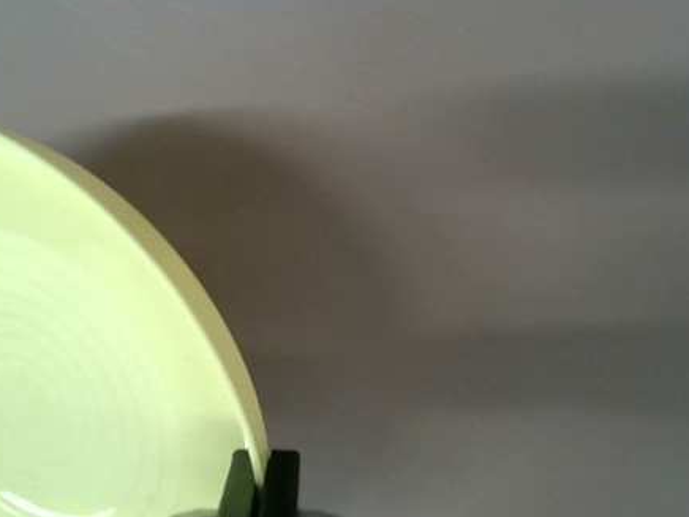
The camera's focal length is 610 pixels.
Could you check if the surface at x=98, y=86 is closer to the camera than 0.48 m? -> yes
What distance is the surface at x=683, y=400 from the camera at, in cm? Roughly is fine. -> Depth: 23 cm.
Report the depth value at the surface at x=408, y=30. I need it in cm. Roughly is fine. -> Estimated at 20 cm.
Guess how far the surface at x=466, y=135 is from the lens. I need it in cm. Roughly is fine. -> Maybe 21 cm.
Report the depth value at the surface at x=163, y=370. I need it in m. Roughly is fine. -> The depth is 0.17 m.
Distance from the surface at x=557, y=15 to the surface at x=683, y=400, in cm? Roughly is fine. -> I'd say 14 cm.
